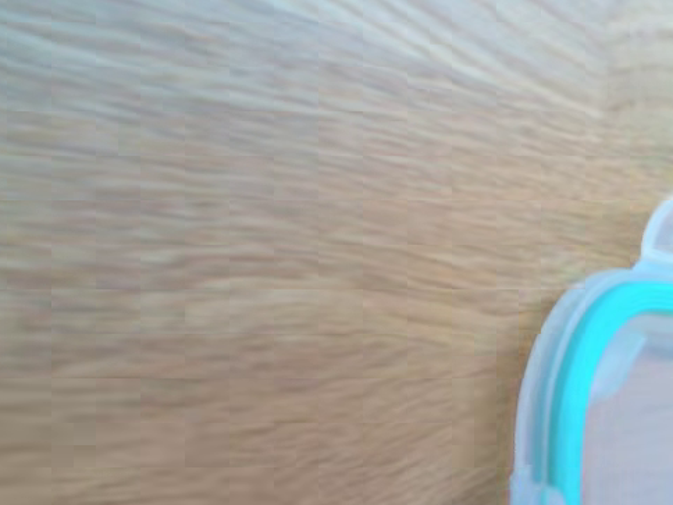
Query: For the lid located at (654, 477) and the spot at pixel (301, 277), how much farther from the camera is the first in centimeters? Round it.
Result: 7 centimeters.
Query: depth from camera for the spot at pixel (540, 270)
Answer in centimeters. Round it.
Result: 17 centimeters.
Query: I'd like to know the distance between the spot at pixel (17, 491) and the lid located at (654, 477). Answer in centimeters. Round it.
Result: 15 centimeters.
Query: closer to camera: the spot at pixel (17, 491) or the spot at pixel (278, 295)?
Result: The spot at pixel (17, 491).
